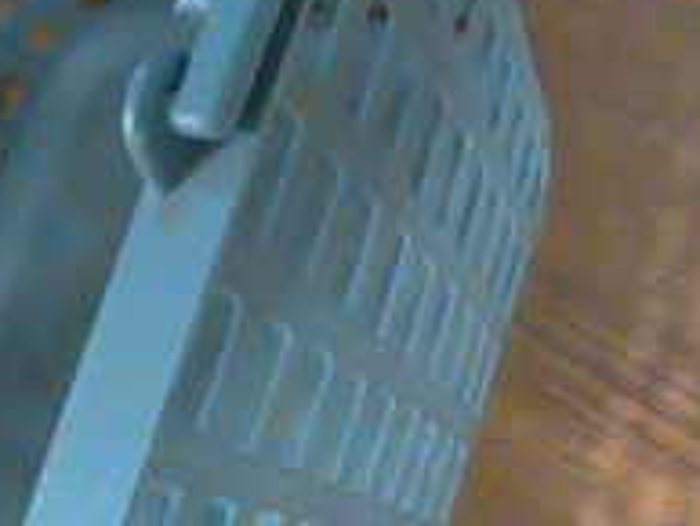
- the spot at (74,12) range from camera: 527 mm
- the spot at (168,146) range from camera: 171 mm
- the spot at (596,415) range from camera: 421 mm
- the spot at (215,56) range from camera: 166 mm
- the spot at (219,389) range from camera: 195 mm
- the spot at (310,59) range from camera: 205 mm
